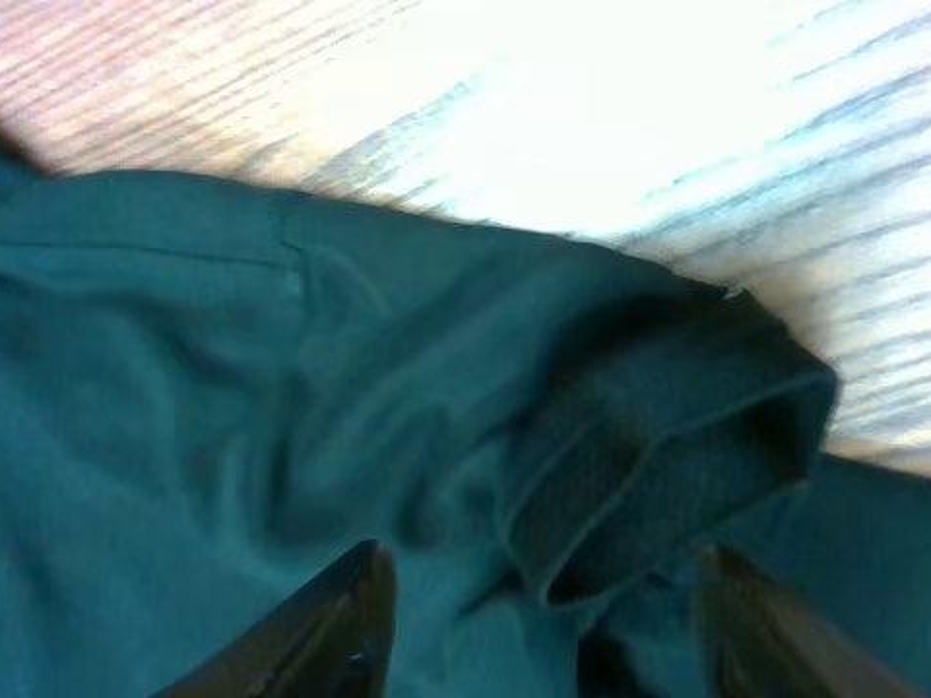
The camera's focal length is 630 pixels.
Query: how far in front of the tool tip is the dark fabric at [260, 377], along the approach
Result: 9.8 centimetres.
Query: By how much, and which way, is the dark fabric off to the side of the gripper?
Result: Left 8.6 centimetres.
